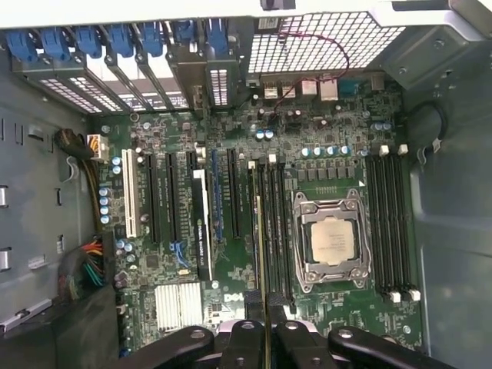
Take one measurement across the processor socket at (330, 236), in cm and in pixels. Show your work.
True span ≈ 8.3 cm
Edges: (328, 200), (334, 281)
Span in pixels = √((334 − 328)² + (281 − 200)²) = 81 px
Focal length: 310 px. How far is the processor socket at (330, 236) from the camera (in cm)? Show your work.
Distance from the camera = focal length × true span ÷ span in pixels = 310 × 8.3 ÷ 81 = 31.8 cm
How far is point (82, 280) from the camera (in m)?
0.26
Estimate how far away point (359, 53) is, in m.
0.25
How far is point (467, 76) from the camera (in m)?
0.23
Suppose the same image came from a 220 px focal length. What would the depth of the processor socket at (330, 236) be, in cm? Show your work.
Distance from the camera = focal length × true span ÷ span in pixels = 220 × 8.3 ÷ 81 = 22.5 cm
